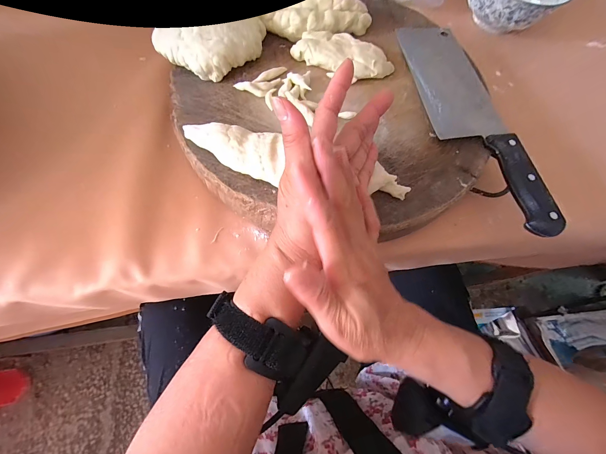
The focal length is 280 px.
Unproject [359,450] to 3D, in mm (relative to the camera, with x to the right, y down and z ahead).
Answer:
(46, 184, 233)

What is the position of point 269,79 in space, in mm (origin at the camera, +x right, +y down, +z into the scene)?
(-37, -161, 309)

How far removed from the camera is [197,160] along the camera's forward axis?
0.881 ft

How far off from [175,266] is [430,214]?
24.7cm

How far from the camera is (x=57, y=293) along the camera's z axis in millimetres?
254

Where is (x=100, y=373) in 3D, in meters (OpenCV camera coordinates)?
(-0.592, 0.431, 0.830)

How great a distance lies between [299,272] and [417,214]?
0.154 meters

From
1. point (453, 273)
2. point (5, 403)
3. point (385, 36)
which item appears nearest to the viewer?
point (385, 36)

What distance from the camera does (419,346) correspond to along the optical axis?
0.197 meters

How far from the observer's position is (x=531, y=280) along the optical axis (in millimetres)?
1057

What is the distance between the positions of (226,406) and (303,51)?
1.125ft

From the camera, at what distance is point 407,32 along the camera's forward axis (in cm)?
36.3

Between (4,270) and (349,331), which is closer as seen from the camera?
(349,331)

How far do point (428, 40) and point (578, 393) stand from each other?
1.288 ft

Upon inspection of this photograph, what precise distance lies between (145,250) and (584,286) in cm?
146.8

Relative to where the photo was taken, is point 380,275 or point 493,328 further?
point 493,328

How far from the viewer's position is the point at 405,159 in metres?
0.288

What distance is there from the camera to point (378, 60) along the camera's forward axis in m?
0.316

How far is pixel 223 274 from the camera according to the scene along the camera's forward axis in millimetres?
271

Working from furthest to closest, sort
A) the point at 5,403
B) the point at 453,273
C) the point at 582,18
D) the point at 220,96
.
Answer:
the point at 5,403 → the point at 582,18 → the point at 453,273 → the point at 220,96

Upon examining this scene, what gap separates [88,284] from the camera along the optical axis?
256 millimetres

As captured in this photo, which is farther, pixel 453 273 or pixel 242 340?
pixel 453 273

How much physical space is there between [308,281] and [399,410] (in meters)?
0.169
